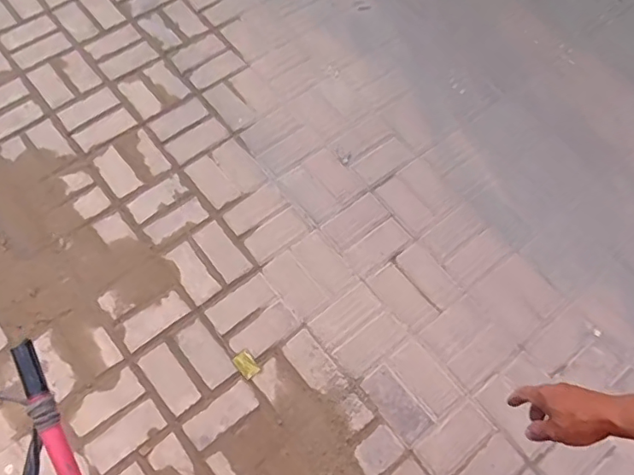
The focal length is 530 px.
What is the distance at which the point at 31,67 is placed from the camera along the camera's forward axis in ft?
5.860

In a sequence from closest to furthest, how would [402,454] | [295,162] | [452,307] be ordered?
[402,454]
[452,307]
[295,162]

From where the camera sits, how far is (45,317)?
1.413 meters

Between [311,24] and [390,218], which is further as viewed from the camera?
[311,24]

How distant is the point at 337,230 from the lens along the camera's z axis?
1.551 metres

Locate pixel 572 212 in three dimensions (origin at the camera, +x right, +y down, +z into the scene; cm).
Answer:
(81.2, -8.0, 168.8)

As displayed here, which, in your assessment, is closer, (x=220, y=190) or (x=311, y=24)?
(x=220, y=190)

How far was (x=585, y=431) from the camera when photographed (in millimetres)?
609

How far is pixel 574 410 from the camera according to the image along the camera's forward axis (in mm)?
615

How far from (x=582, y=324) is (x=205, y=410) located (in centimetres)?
105.3

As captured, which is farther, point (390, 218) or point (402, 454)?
point (390, 218)

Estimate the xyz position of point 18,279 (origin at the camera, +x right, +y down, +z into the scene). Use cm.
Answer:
(-82.1, 11.6, 146.2)

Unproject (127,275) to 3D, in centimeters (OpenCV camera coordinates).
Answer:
(-52.7, 10.6, 148.1)

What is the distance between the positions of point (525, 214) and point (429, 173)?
325 mm

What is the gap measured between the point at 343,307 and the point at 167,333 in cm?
48.0

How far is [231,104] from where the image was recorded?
1.737 meters

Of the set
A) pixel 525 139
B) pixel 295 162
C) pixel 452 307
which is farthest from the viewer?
pixel 525 139

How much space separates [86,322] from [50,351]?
0.109 meters

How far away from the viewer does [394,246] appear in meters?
1.541

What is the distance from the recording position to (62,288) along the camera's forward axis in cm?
145.8

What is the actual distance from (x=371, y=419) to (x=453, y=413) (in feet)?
0.712

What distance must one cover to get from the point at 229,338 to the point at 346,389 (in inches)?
13.23

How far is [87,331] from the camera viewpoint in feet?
4.586
